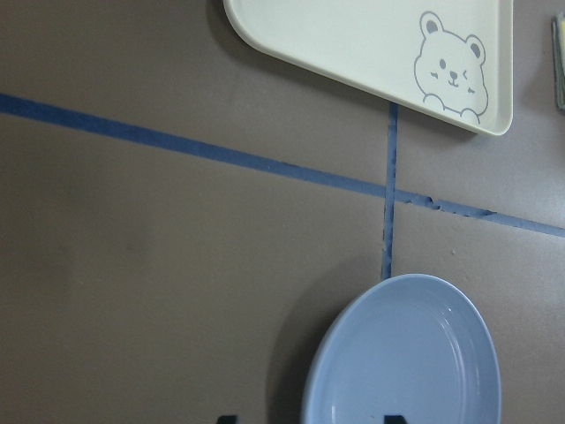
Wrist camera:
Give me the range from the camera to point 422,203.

About 0.36 m

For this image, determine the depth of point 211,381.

About 0.25 m

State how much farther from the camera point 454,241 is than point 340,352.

About 0.08 m

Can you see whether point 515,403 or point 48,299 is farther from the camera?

Point 515,403

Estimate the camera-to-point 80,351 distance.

About 0.22 m

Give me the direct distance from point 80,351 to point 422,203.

About 0.28 m

